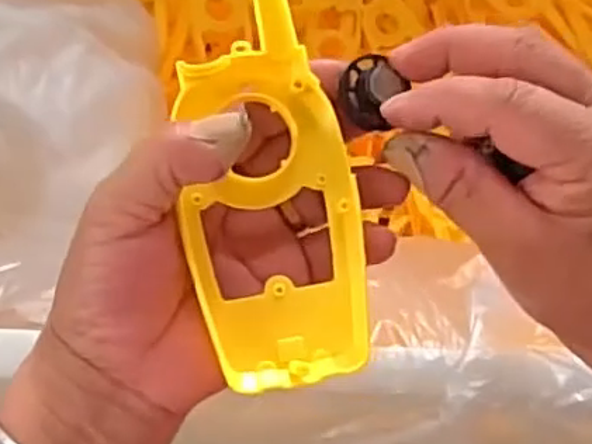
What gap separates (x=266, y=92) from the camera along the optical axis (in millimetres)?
270

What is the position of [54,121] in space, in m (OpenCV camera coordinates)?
(-0.148, -0.062, 0.471)

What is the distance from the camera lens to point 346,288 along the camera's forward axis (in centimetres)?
26.9

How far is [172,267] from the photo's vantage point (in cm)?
24.8

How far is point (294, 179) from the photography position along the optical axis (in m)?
0.27

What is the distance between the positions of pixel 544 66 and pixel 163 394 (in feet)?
0.53

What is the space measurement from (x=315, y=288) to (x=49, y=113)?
0.27 m

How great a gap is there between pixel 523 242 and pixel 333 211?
0.06 metres

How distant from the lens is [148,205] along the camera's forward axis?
0.24 meters

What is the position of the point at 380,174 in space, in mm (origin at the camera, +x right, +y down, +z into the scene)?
(29, -16, 270)

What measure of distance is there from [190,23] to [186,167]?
1.930ft

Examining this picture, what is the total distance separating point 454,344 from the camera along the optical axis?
1.175ft

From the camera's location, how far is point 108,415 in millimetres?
248

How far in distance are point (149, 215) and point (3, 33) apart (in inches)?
11.46

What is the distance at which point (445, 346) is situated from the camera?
35.7cm

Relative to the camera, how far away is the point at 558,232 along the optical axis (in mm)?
239

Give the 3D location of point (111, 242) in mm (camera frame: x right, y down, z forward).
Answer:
(-57, 6, 238)
